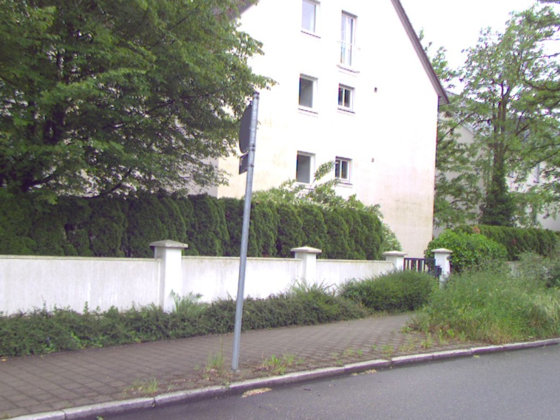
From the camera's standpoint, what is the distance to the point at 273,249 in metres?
12.4

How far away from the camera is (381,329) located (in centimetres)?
1002

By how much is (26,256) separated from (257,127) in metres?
3.83

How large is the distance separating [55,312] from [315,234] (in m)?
6.87

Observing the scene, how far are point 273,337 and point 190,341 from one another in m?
1.36

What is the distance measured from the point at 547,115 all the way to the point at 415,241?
41.8 ft

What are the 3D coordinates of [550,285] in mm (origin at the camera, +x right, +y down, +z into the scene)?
(5230, 1450, 11476)

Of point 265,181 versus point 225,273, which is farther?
point 265,181

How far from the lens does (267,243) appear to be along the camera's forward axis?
12.1 m

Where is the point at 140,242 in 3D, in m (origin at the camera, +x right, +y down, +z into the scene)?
(-2.44, 0.54, 9.48)

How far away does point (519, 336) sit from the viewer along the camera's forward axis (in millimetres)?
9814

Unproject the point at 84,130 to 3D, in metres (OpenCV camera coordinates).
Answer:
(-3.45, -1.36, 9.62)

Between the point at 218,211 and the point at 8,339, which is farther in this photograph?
the point at 218,211

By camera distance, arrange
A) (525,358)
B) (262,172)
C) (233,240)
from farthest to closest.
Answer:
(262,172), (233,240), (525,358)

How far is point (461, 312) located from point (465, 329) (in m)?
0.30

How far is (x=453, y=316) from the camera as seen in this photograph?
9925 mm

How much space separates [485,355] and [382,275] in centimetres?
542

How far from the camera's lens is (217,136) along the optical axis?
10003 millimetres

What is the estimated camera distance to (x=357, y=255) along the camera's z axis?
1437 centimetres

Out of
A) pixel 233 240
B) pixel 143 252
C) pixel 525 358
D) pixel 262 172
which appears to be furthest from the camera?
pixel 262 172

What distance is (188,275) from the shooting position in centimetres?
990

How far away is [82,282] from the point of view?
828 centimetres

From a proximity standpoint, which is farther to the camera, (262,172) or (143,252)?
(262,172)
